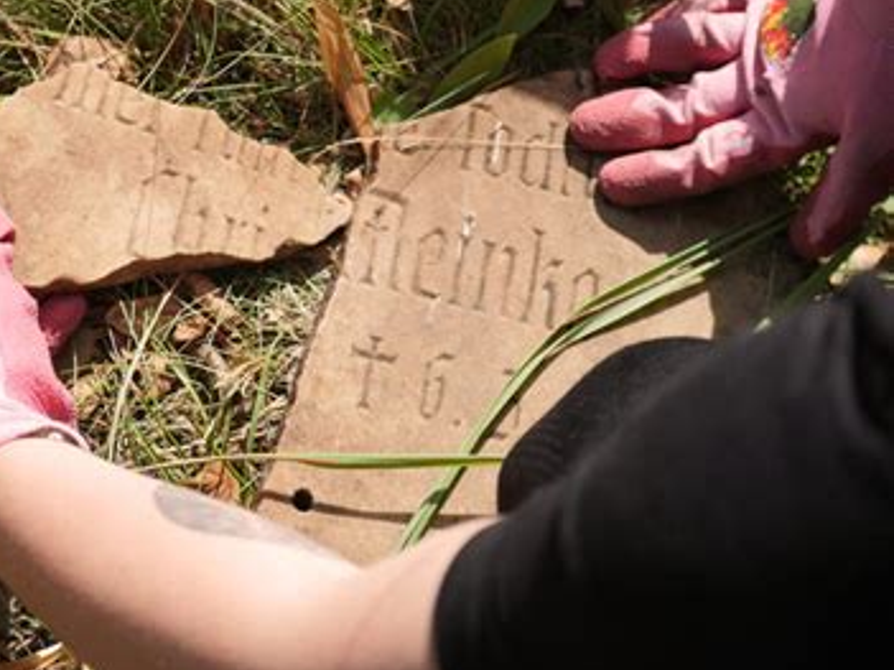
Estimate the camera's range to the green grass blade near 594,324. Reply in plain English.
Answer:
It's about 4.1 feet away.
